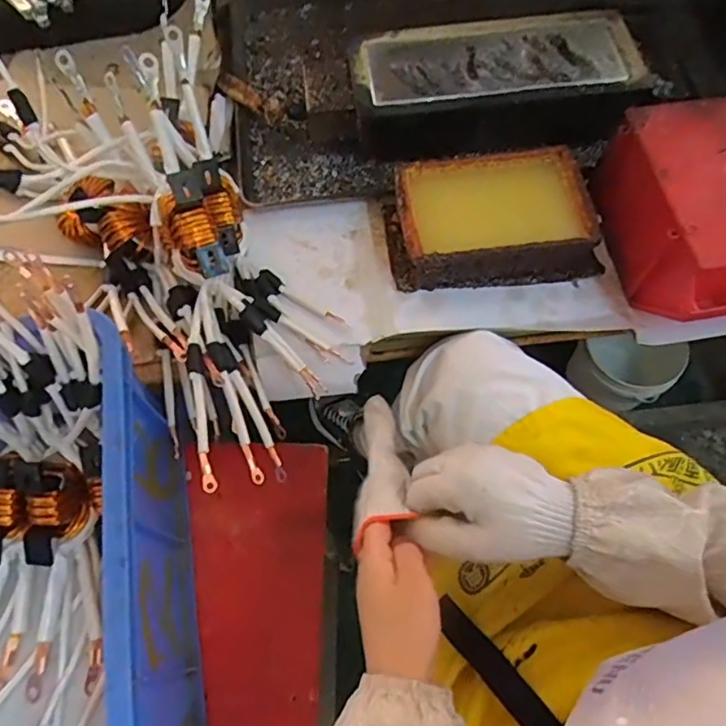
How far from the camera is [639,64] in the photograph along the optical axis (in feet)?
2.203

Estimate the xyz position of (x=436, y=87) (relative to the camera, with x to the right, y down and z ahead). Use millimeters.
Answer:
(86, -324, 668)

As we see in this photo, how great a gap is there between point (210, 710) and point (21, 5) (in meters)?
0.889

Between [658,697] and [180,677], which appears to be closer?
[658,697]

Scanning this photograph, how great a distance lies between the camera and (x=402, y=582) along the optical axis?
388 mm

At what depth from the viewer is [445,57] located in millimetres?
668

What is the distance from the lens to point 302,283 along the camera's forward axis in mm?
646

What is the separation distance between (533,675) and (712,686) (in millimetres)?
200

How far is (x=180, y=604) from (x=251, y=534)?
9.6 centimetres

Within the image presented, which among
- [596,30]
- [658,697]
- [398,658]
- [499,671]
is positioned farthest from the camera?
[596,30]

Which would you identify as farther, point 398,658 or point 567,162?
point 567,162

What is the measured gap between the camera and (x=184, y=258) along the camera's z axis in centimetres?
55.8

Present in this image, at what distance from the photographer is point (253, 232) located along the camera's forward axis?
65.5cm

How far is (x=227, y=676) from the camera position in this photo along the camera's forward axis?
55.2 cm

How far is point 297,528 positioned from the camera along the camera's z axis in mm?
627

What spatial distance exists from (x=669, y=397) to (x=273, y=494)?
3.758ft

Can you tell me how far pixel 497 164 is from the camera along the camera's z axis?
25.15 inches

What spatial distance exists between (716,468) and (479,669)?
1.207 meters

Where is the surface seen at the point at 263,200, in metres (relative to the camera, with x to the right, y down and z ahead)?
(-0.122, -0.199, 0.696)

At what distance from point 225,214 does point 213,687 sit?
1.553 ft

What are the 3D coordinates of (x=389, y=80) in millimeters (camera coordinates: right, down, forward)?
(30, -327, 658)

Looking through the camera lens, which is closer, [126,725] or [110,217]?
[126,725]

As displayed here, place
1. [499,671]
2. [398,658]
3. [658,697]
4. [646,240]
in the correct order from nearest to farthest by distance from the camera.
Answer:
1. [658,697]
2. [398,658]
3. [499,671]
4. [646,240]
